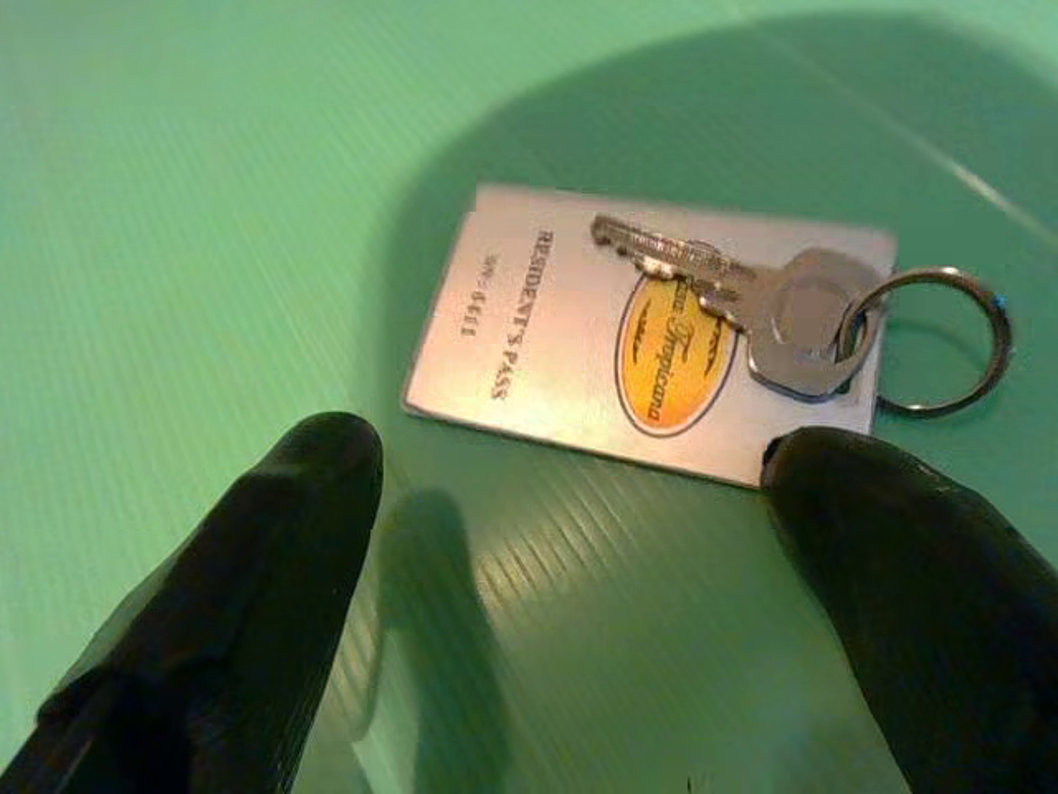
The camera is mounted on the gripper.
Is the yellow oval logo too big across to fit between gripper fingers set to 0.8 centimetres? Answer yes or no.
=> yes
which way does the silver key need to move to get to the tag? left or right?
=> left
From the yellow oval logo at (673, 348), in which camera directions and by how much does the silver key at (787, 310) lie? Left/right, up/down, forward/back please.
=> 1.8 centimetres right / 0.6 centimetres up / 0.4 centimetres back
